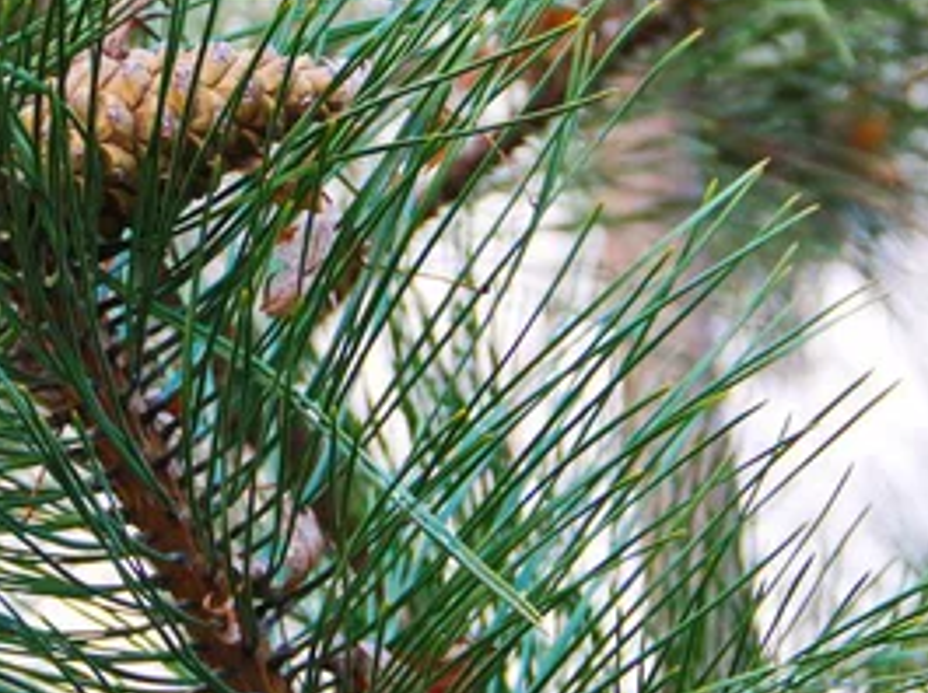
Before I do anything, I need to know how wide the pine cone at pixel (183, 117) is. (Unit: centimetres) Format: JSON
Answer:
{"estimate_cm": 2.7}
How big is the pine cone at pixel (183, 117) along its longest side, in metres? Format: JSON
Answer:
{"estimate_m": 0.060}
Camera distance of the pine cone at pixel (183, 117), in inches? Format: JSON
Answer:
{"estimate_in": 25.9}
